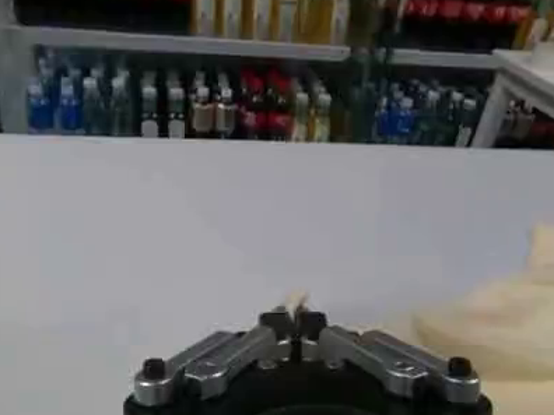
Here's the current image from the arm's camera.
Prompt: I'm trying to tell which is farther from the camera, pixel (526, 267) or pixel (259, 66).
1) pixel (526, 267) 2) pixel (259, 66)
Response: 2

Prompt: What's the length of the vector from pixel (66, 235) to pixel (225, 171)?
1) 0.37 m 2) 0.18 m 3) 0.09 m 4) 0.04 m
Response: 2

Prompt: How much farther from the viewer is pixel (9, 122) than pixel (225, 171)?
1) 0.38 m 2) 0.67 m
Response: 2

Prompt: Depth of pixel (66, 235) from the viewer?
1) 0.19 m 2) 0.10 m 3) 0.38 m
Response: 3

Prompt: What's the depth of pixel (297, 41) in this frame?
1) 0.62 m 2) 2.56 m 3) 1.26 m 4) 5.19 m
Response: 3

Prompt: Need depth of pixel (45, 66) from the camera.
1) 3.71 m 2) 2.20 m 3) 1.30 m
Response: 3

